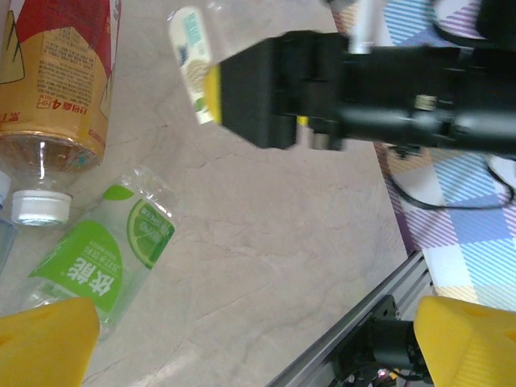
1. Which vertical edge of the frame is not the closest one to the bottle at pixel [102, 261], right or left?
right
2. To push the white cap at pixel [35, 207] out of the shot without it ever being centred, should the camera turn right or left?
right
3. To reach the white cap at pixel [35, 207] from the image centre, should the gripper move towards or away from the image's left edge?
towards
